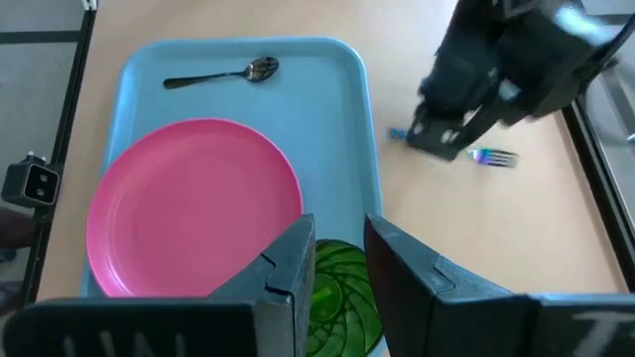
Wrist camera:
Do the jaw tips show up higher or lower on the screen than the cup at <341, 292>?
higher
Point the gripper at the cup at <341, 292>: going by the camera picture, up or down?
down
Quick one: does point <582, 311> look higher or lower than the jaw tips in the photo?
lower
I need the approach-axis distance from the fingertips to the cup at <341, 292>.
208mm
